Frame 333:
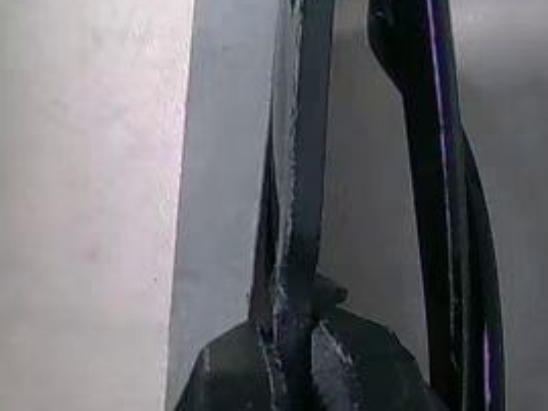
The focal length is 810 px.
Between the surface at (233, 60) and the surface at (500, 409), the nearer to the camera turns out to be the surface at (500, 409).
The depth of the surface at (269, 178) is 4 in.
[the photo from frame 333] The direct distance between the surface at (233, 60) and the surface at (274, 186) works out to 1 in.
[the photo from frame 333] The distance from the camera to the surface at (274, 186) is 4 in.
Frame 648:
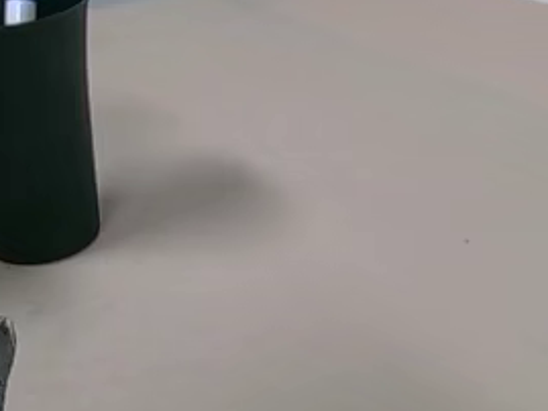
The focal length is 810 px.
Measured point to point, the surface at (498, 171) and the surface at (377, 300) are 5 in apart.
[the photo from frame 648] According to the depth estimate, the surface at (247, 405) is 11 in from the camera.
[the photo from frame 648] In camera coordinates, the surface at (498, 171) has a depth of 17 in.
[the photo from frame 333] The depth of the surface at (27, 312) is 5 in.
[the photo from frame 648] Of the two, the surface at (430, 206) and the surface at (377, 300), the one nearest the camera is the surface at (377, 300).
